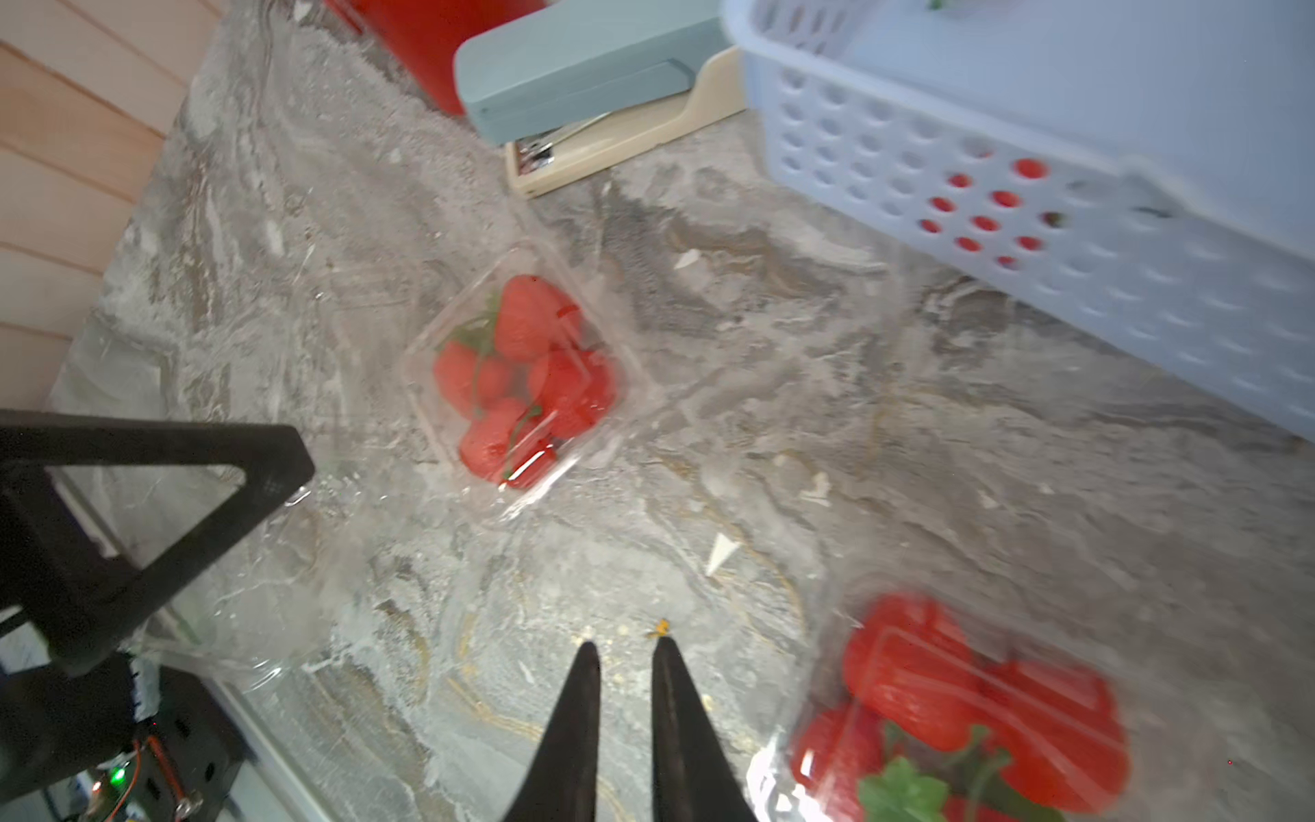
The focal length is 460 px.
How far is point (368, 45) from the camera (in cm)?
33.7
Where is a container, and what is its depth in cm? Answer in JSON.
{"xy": [1107, 104], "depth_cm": 18.4}
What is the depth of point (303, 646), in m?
0.28
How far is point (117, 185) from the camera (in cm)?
41.0
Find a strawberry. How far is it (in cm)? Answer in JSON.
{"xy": [541, 320], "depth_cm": 21.1}
